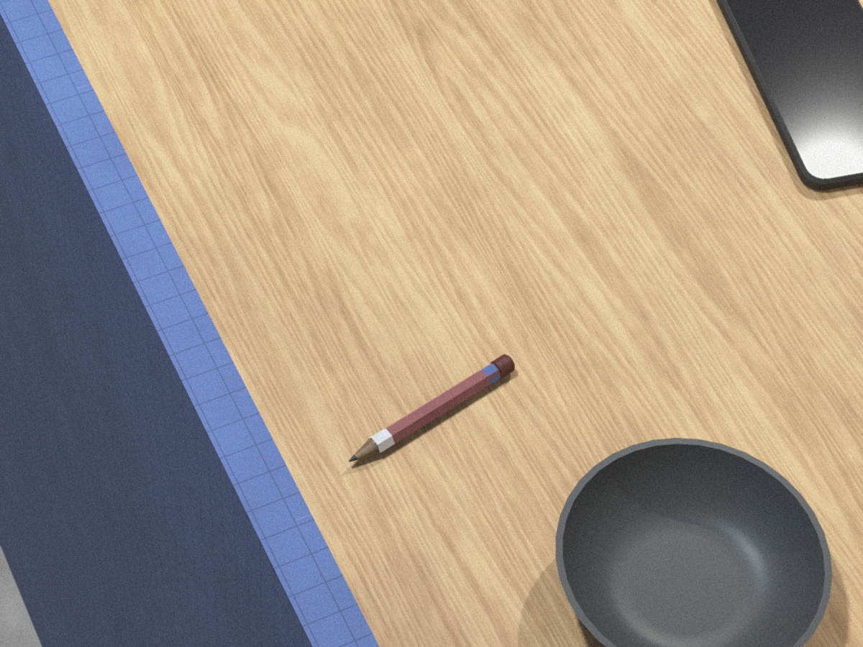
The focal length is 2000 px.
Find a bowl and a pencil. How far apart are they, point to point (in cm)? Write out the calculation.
Bowl: at (692, 550), depth ≈ 84.0 cm
Pencil: at (436, 407), depth ≈ 86.9 cm
Offset in the image plane ≈ 12.2 cm
Depth offset = 86.9 − 84.0 = 2.9 cm
Total distance = √(offset in the image plane² + depth offset²) = √(12.2² + 2.9²) = 12.5 cm
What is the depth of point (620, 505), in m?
0.84
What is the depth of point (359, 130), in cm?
96.8
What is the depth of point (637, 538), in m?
0.84
